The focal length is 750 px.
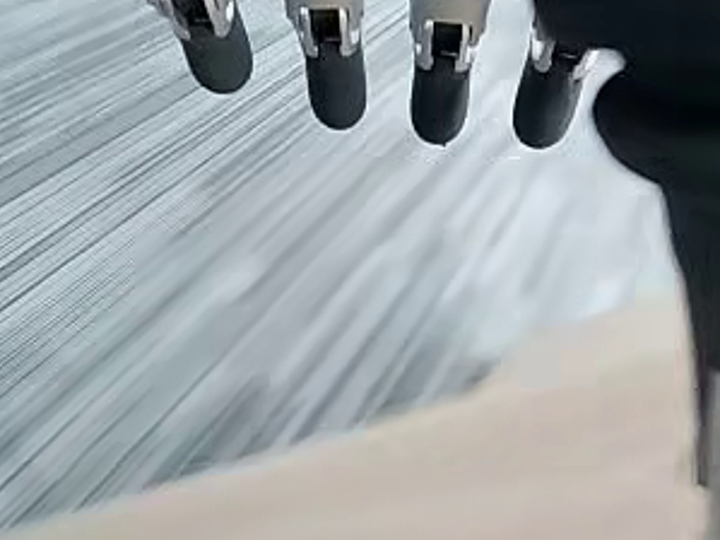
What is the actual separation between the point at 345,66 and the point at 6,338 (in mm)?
612

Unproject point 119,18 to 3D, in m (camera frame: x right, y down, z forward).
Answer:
(-0.280, -0.292, 0.909)

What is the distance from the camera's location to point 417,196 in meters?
1.237

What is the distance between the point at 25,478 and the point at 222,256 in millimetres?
336

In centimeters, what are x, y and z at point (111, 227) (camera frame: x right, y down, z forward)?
(-26.0, -4.3, 80.5)

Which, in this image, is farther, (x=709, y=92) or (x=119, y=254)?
(x=119, y=254)

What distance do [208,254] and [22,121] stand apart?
232 millimetres

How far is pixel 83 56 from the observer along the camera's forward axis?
2.803 ft

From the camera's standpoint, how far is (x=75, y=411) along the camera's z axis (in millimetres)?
708

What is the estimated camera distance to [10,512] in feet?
2.090

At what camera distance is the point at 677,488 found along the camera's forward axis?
0.225 m

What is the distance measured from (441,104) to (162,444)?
2.111 feet

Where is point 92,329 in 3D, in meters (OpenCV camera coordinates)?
(-0.263, 0.059, 0.749)

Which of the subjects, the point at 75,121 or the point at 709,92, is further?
the point at 75,121

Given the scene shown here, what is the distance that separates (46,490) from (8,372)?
110 mm

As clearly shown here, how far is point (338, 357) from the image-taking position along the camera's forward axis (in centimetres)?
97.8

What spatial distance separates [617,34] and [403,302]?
41.79 inches

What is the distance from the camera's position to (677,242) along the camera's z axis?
0.070 meters

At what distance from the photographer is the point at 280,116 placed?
3.447 ft

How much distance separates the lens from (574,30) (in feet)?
0.216
